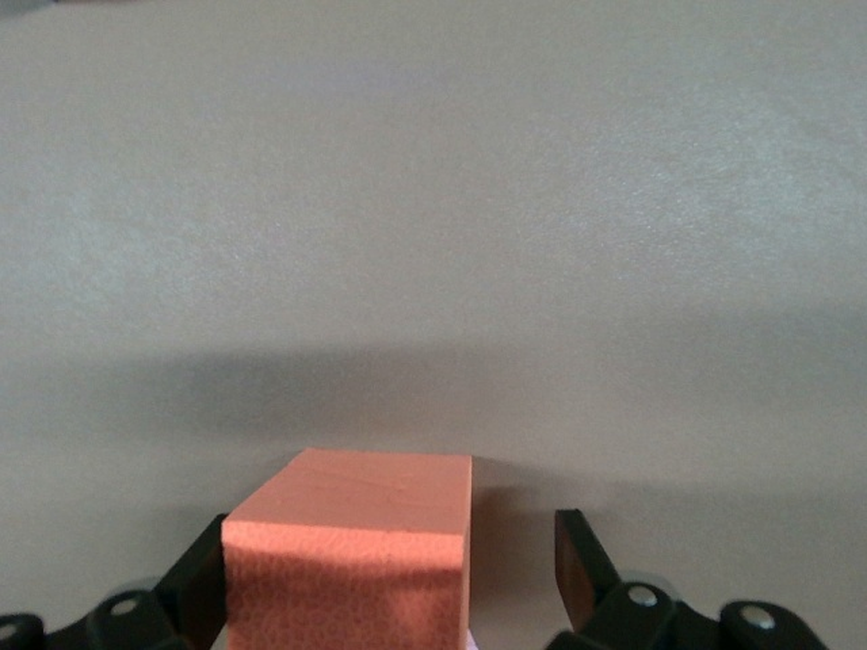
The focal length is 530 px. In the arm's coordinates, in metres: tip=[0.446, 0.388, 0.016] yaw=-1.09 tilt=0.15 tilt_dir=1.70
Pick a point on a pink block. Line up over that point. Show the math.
Pink block: pixel (347, 549)
Going straight down, the gripper lands at: (401, 517)
Error right in the image ≈ -0.004 m
Error up in the image ≈ 0.010 m, ignoring height (the point only appears below the landing spot because of the viewpoint)
Image right, in the arm's axes = (cos(yaw), sin(yaw)) = (cos(-1.09), sin(-1.09)) = (0.462, -0.887)
Image up, in the arm's axes = (-sin(yaw), cos(yaw)) = (0.887, 0.462)
Move = error right * image right + error up * image up = -0.004 * (0.462, -0.887) + 0.010 * (0.887, 0.462) = (0.007, 0.008) m
Goal = tip + move = (0.446, 0.388) + (0.007, 0.008) = (0.453, 0.396) m
Length of the move = sqrt(0.007^2 + 0.008^2) = 0.011 m
Lined up to begin with (within 0.02 m)? 0.011 < 0.02, so yes
